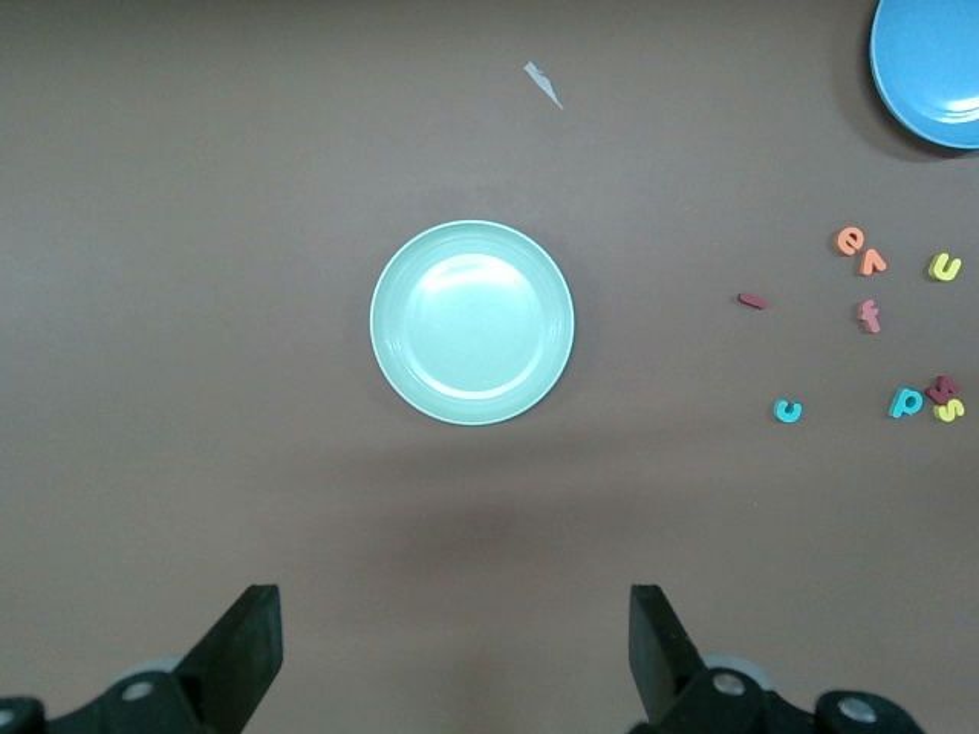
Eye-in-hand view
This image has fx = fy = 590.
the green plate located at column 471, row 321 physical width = 199 millimetres
